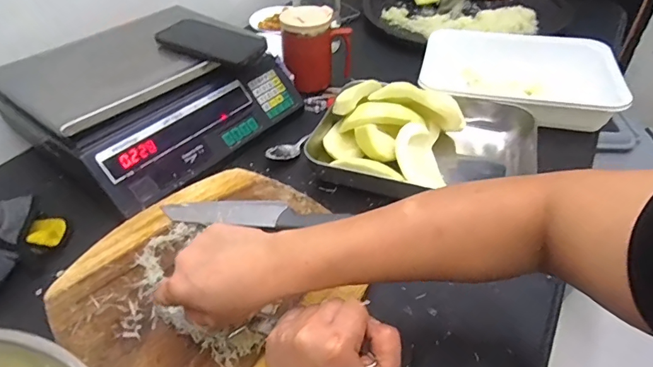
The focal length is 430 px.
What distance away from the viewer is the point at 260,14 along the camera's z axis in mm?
1012

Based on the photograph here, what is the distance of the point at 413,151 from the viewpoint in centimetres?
57.8

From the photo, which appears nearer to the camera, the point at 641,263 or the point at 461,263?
the point at 641,263

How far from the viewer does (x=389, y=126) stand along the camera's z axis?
613 mm

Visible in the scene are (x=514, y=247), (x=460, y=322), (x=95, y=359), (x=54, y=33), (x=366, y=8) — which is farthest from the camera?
(x=366, y=8)

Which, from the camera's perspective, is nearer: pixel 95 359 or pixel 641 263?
pixel 641 263

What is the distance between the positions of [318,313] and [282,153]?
0.354m

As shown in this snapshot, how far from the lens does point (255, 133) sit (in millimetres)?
662

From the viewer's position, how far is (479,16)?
0.973m

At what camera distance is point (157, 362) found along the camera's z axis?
391 mm

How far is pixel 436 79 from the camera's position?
817 mm

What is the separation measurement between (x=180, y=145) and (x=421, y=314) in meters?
0.377

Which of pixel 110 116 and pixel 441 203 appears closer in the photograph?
pixel 441 203

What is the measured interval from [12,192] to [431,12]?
0.941 metres

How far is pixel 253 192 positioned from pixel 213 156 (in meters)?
0.096

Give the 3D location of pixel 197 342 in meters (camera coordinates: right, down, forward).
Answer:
(-0.122, 0.150, 0.402)

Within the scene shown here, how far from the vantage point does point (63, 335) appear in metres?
0.405

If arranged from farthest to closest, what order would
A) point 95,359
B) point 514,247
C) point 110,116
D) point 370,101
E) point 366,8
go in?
point 366,8
point 370,101
point 110,116
point 95,359
point 514,247

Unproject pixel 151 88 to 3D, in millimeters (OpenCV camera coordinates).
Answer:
(-241, -130, 586)

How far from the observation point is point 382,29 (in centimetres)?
97.2

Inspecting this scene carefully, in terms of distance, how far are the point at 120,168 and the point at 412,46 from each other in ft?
2.041

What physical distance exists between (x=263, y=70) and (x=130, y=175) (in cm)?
26.9

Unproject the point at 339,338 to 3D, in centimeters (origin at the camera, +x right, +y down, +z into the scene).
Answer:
(0.9, 10.6, 29.5)
